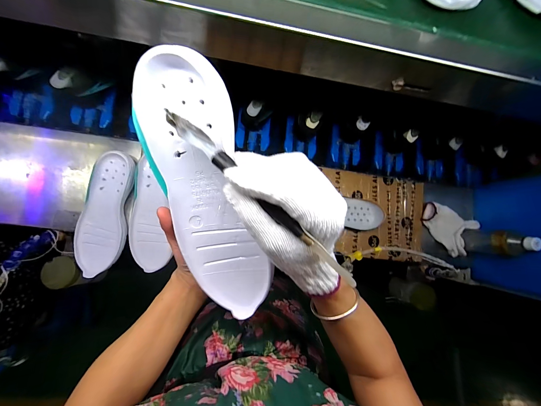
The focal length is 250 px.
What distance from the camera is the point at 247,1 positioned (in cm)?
62.4

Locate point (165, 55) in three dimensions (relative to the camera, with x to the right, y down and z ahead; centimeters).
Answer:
(-9.2, -12.9, 21.8)

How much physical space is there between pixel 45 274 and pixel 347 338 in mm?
628

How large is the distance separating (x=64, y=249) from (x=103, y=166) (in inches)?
9.06

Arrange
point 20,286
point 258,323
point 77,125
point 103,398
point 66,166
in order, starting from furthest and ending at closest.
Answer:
point 20,286, point 77,125, point 66,166, point 258,323, point 103,398

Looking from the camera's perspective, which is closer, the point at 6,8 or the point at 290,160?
the point at 290,160

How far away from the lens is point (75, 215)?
0.567 metres

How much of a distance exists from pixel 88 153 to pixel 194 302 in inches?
19.23

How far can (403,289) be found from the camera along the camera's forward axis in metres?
0.751

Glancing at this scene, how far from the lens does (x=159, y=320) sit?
1.025ft

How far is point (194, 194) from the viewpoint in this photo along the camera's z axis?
275 mm

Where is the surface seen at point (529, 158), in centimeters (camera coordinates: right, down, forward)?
(63.1, -11.0, 60.6)

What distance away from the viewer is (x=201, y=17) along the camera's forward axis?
63.5 cm

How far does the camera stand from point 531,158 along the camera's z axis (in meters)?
0.602

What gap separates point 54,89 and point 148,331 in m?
0.561

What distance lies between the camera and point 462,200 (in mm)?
729

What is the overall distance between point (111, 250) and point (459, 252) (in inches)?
34.03

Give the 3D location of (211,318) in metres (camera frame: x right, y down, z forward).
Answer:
(-0.085, 0.167, 0.358)

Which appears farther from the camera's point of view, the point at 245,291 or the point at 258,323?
the point at 258,323

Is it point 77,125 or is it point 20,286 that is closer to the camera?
point 77,125

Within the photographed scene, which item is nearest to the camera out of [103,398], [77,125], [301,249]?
[301,249]

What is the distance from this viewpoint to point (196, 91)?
0.240m

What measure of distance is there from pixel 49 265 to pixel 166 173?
502mm
